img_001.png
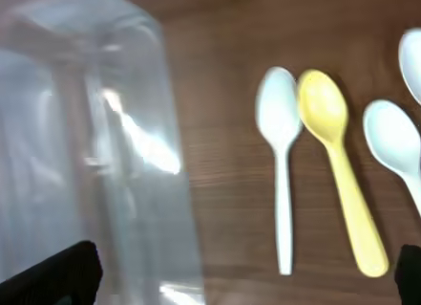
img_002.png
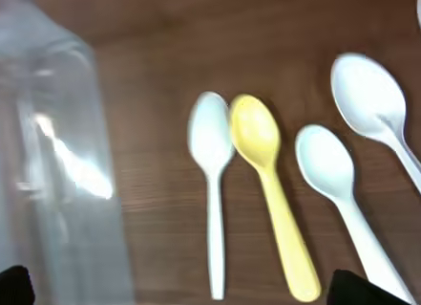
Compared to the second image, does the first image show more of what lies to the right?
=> no
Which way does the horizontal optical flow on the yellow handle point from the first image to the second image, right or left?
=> left
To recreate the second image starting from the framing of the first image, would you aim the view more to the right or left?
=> right
